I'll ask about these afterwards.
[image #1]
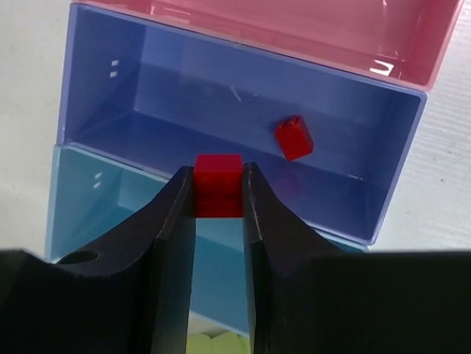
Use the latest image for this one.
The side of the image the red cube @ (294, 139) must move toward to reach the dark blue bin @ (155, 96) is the left.
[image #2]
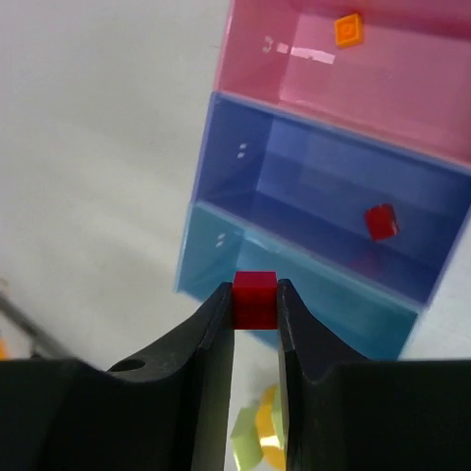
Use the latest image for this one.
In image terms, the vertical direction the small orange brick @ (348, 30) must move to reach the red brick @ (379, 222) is down.
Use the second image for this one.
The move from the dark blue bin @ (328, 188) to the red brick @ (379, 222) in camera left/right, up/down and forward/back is 3.0 centimetres right, 2.7 centimetres down and 2.9 centimetres back.
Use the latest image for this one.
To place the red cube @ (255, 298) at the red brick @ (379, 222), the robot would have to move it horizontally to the right in the image.
